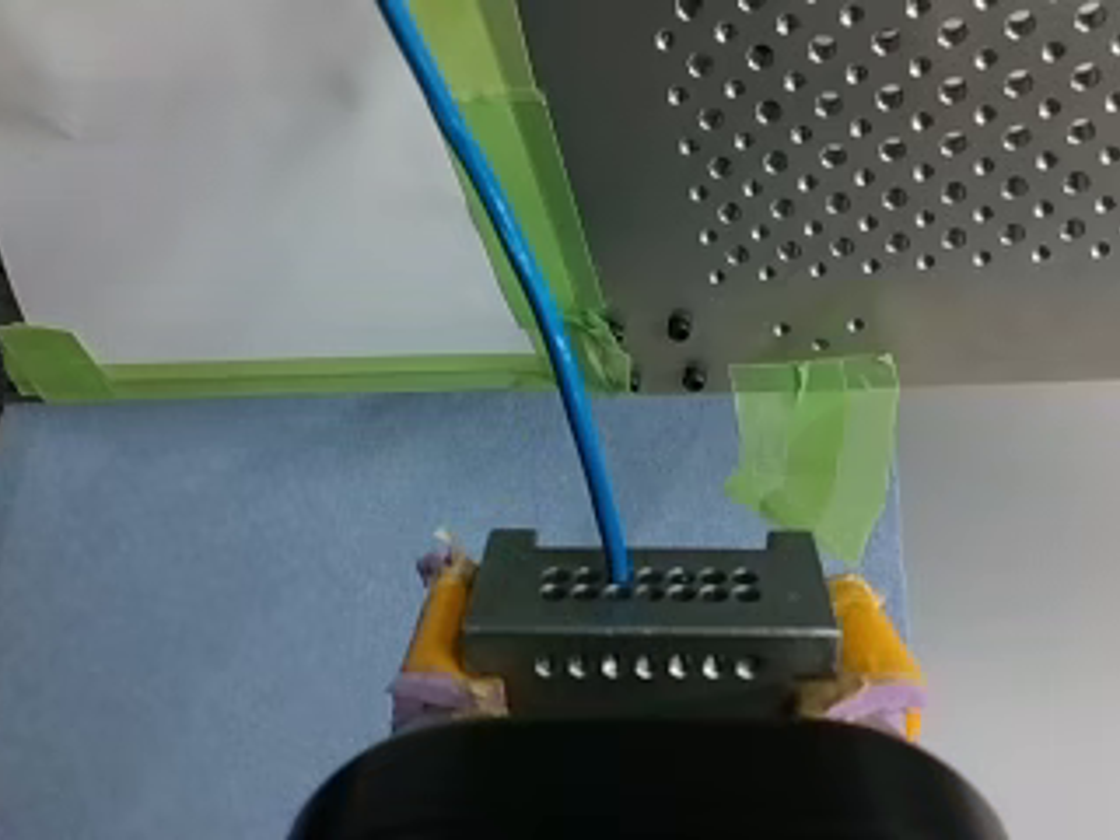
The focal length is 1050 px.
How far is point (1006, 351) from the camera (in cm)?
42.6
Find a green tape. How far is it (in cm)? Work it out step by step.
Location: (817, 407)
Edges: (741, 456), (891, 460)
Apparent size = √((891 − 741)² + (460 − 456)²) = 150 px
Physical size ≈ 6.9 cm
Distance = focal length × physical size / apparent size = 1050 × 6.9 / 150 = 48.3 cm
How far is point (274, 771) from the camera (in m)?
0.72
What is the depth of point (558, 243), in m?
0.42
